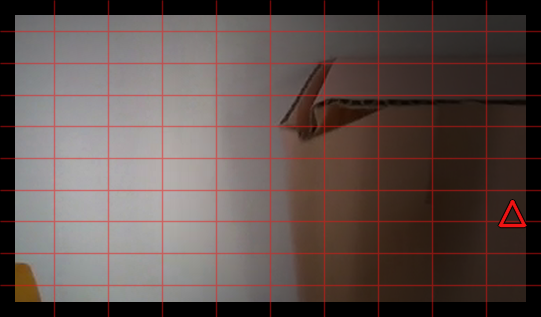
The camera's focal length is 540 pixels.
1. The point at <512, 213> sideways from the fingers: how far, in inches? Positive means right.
2.3
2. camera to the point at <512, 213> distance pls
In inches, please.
5.6
